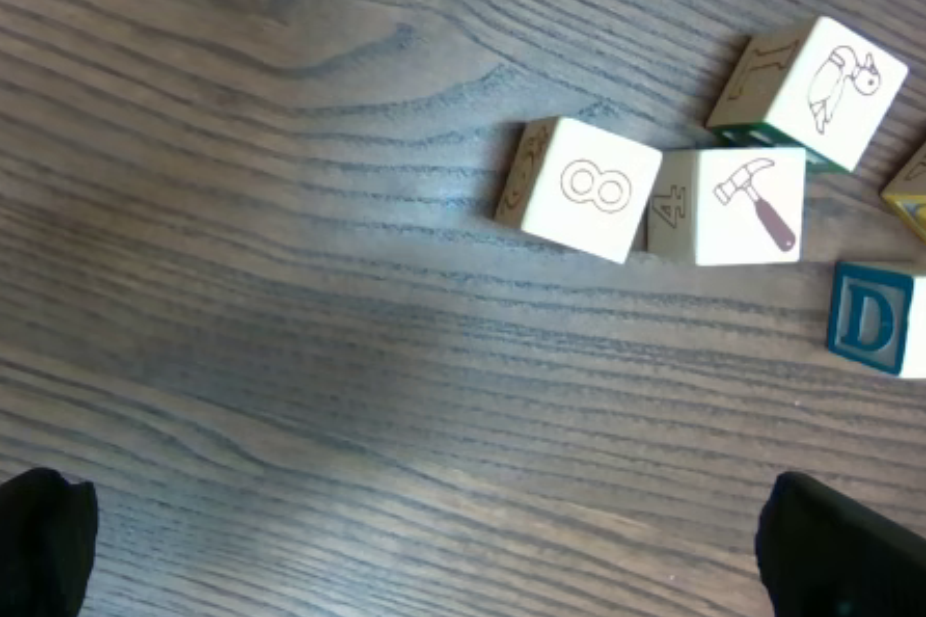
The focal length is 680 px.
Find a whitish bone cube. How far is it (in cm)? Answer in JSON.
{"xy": [725, 200], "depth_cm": 17.8}
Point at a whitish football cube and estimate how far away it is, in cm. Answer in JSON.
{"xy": [584, 169], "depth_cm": 17.0}
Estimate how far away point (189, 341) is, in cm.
19.6
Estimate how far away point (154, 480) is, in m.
0.201
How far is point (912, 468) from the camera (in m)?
0.230
